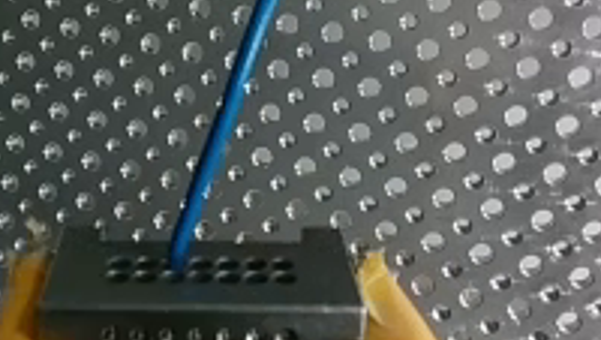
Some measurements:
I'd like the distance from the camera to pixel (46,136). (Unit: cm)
42.0

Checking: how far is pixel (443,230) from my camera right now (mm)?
399

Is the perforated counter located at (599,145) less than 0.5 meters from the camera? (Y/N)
Y

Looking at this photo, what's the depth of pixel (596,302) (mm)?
399

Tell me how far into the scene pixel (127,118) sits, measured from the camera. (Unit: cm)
41.2

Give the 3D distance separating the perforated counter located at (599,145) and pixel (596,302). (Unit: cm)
6.7

